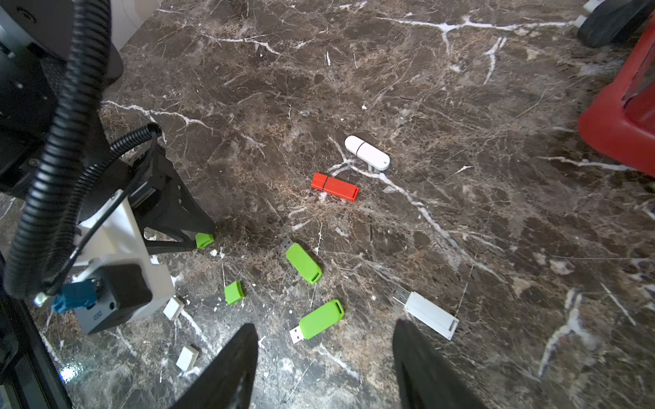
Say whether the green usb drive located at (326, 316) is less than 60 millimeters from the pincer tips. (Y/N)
N.
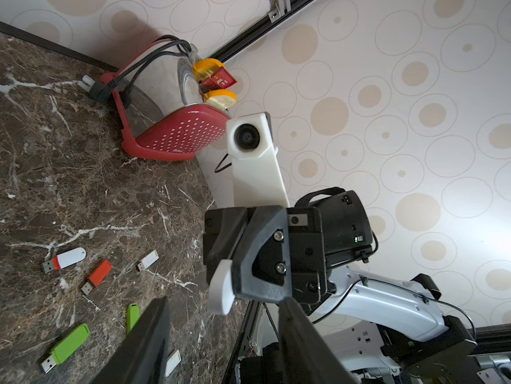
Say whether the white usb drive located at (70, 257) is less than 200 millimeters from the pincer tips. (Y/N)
N.
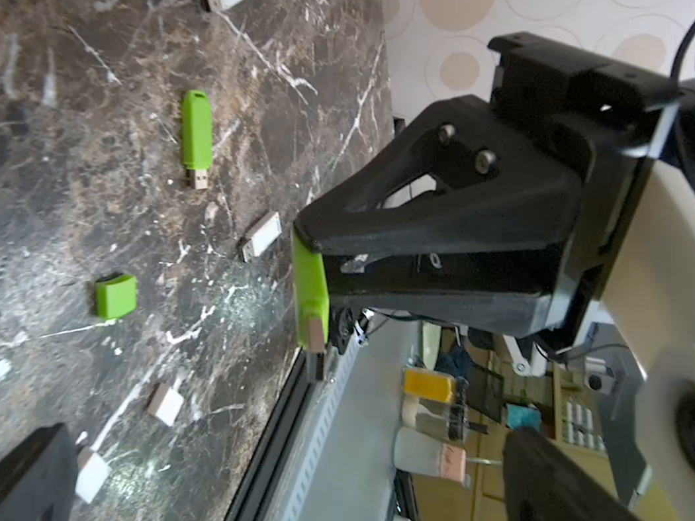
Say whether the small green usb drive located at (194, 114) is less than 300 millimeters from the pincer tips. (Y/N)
Y.
